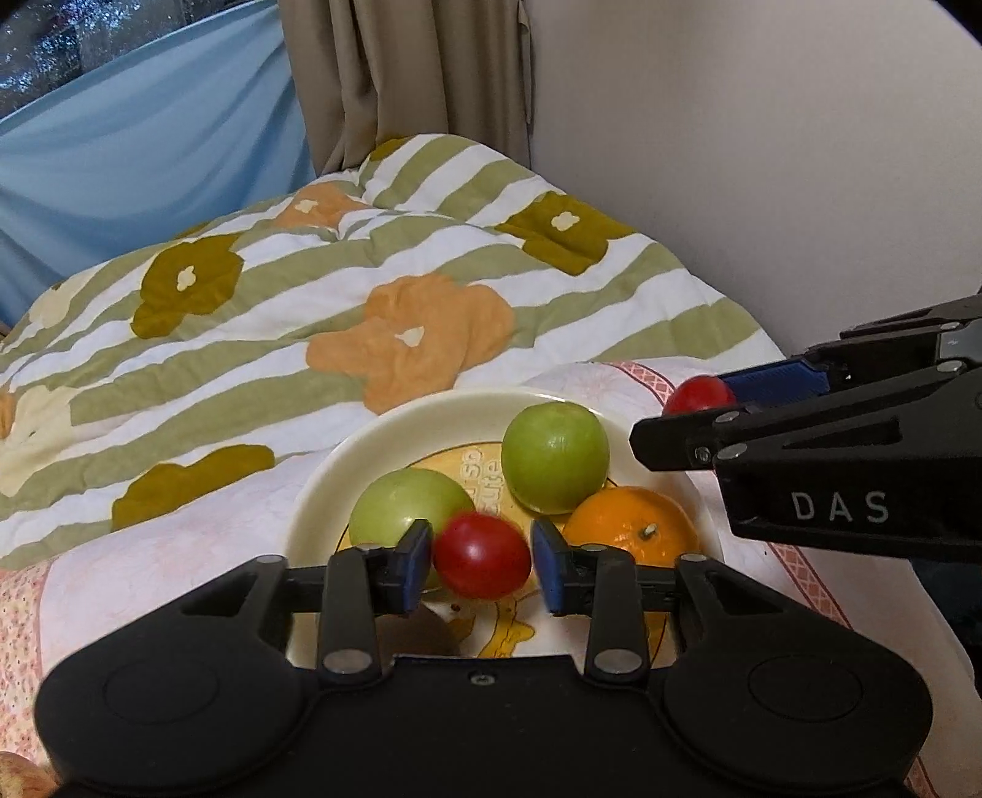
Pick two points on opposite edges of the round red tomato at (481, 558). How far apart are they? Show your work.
Physical size: about 2.7 cm
Endpoints: (479, 599), (484, 513)
Size in the image = sqrt((484 - 479)^2 + (599 - 513)^2) = 86 px
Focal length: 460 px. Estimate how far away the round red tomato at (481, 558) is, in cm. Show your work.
Depth = focal length * physical size / size in the image = 460 * 2.7 / 86 = 14.4 cm
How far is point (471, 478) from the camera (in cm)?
23.9
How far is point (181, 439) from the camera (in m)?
0.495
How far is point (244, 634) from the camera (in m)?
0.063
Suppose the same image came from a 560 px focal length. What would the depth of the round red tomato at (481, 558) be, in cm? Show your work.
Depth = focal length * physical size / size in the image = 560 * 2.7 / 86 = 17.6 cm
